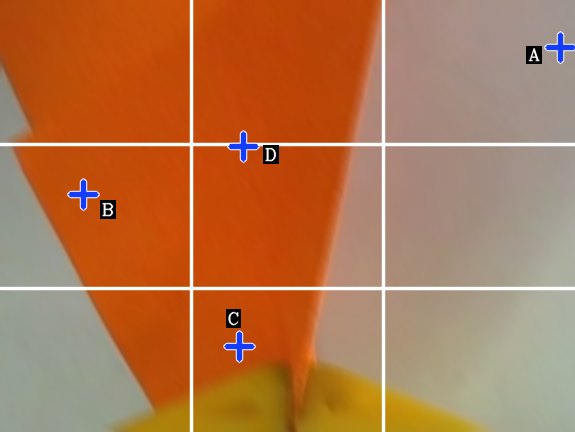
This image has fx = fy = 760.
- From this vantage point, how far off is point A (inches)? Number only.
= 4
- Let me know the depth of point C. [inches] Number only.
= 4
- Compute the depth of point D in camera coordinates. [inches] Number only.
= 4
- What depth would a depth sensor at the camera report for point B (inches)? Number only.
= 4
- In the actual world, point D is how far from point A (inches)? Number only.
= 2
